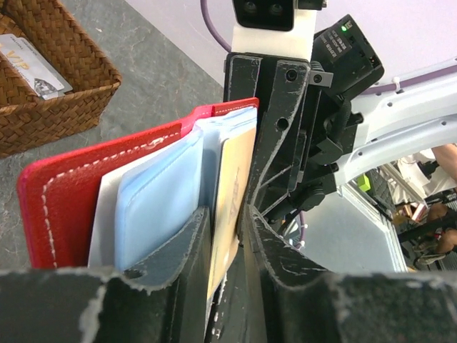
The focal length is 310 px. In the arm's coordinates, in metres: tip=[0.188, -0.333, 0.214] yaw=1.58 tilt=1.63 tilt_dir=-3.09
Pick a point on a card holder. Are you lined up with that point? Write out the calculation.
Card holder: at (58, 181)
Spot straight below the gripper: (81, 323)
Offset right in the picture ≈ -0.072 m
Offset up in the picture ≈ -0.036 m (measured in the arm's xy plane; from this camera angle, the point appears above the landing spot)
Picture right, in the arm's axes = (cos(yaw), sin(yaw)) = (cos(1.58), sin(1.58)) = (-0.009, 1.000)
Picture up, in the arm's axes = (-sin(yaw), cos(yaw)) = (-1.000, -0.009)
Move = offset right · picture right + offset up · picture up = -0.072 · (-0.009, 1.000) + (-0.036) · (-1.000, -0.009) = (0.037, -0.072) m
Goal = tip + move = (0.188, -0.333) + (0.037, -0.072) = (0.225, -0.405) m
Length of the move = √(0.037² + (-0.072)²) = 0.081 m
Lined up (within 0.02 m)? 0.081 ≥ 0.02, so no
